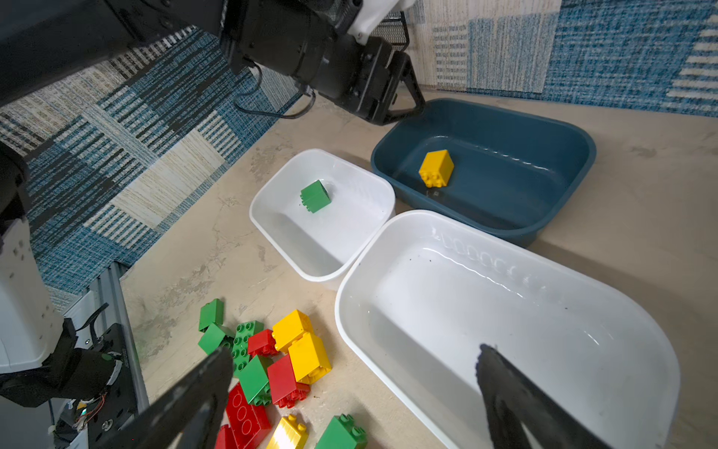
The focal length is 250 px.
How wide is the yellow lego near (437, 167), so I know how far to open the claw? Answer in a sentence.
I'd estimate 2.1 inches.
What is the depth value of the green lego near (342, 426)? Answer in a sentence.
It's 9.6 inches away.
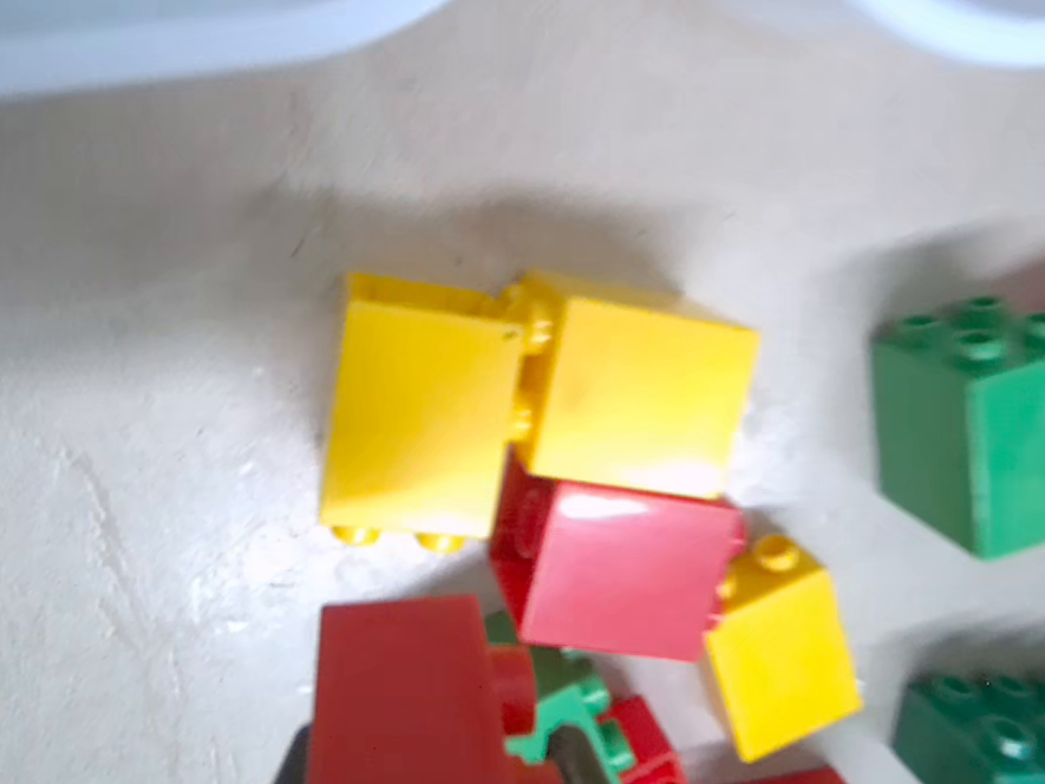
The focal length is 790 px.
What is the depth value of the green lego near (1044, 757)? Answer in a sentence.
It's 7.4 inches away.
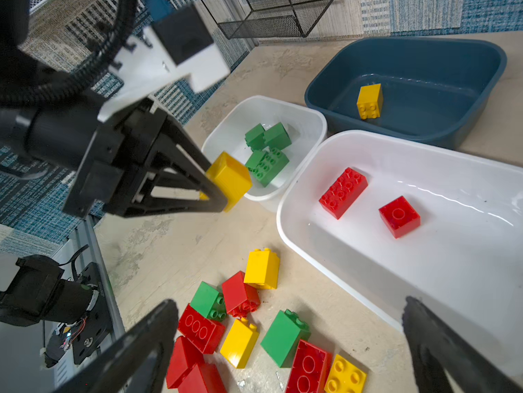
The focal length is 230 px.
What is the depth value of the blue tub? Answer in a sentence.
It's 13.7 inches away.
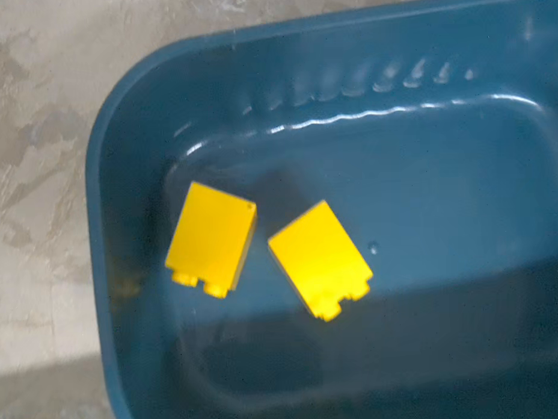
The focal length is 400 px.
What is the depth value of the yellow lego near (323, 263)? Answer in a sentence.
It's 7.1 inches away.
